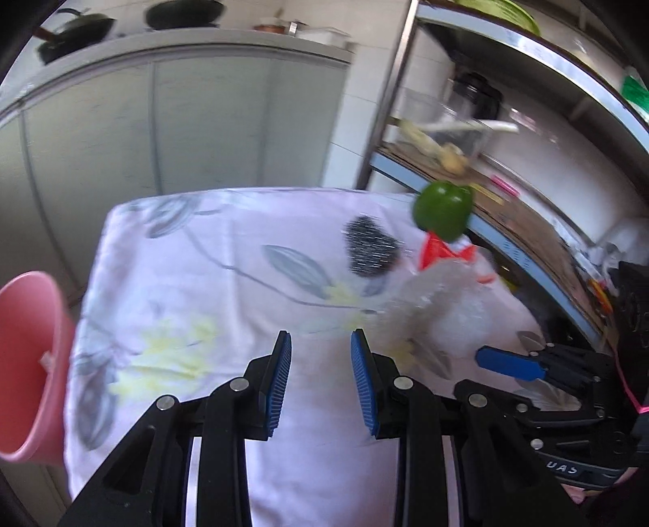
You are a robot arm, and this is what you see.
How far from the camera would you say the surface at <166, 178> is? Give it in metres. 0.616 metres
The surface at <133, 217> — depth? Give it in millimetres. 228 millimetres
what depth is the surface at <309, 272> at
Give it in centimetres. 24.4 centimetres
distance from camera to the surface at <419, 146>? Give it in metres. 0.503 metres
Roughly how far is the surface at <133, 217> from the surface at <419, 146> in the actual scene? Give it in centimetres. 58.0 centimetres
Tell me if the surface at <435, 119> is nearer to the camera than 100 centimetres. Yes
